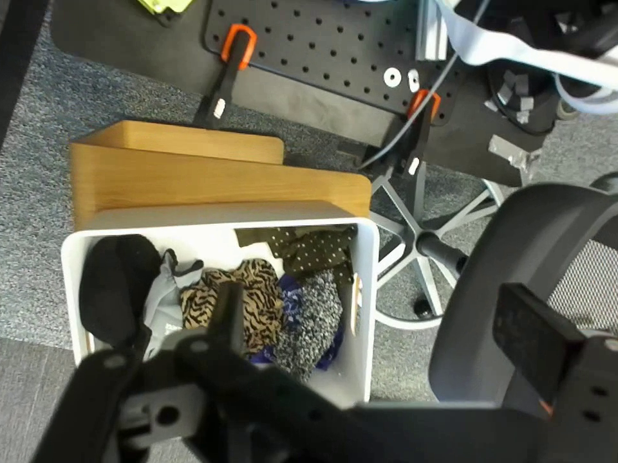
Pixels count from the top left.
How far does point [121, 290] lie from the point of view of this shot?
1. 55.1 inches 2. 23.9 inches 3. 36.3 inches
2
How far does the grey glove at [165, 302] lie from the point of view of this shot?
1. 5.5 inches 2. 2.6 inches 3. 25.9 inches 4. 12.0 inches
3
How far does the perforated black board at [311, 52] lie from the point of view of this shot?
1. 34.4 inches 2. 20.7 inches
2
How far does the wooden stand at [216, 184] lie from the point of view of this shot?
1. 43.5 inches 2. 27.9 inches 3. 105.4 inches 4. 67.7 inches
2
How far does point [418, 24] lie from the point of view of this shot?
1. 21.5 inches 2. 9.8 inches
1
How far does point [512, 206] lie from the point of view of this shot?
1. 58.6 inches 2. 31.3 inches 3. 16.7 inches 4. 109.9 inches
2
